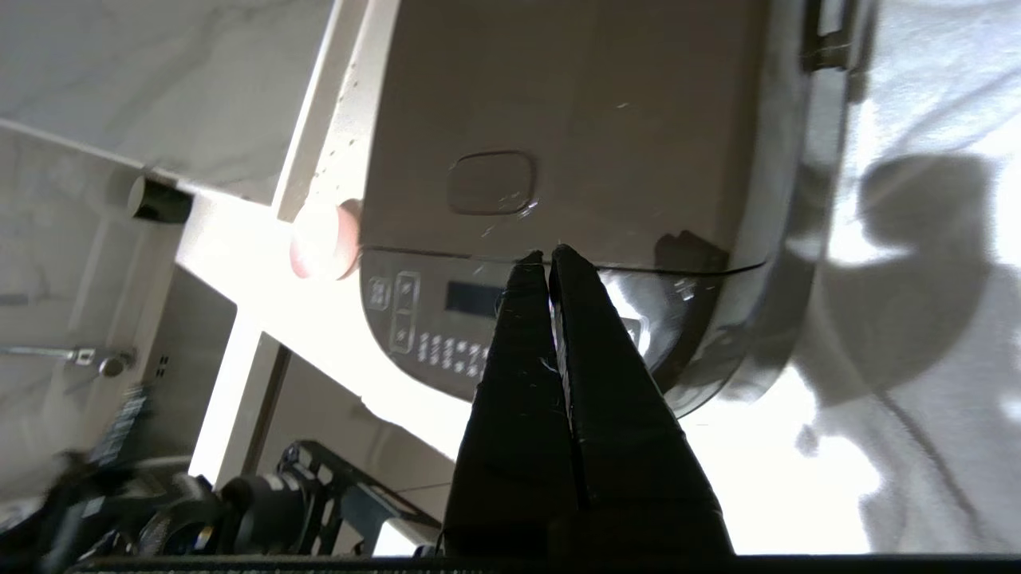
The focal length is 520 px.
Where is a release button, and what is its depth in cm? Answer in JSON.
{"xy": [490, 183], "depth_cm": 26.8}
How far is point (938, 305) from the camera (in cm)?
29.4
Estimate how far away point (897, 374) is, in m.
0.30
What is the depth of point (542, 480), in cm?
7.0
